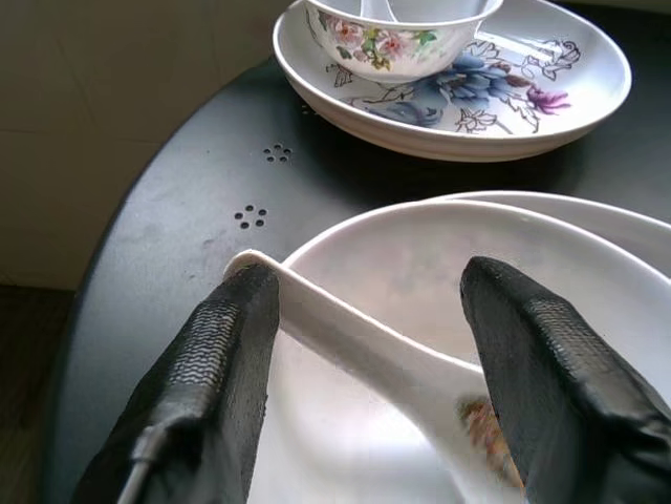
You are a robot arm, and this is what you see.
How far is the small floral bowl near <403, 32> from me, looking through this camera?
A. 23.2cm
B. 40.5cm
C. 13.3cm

A

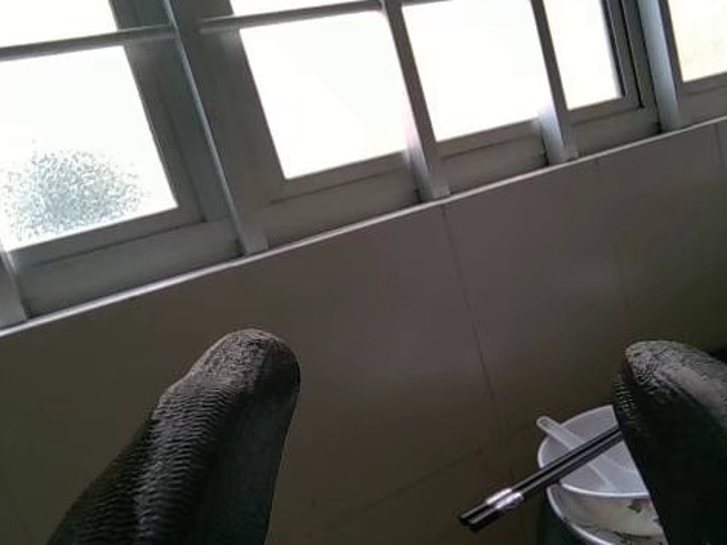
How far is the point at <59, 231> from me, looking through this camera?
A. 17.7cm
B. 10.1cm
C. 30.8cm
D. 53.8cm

D

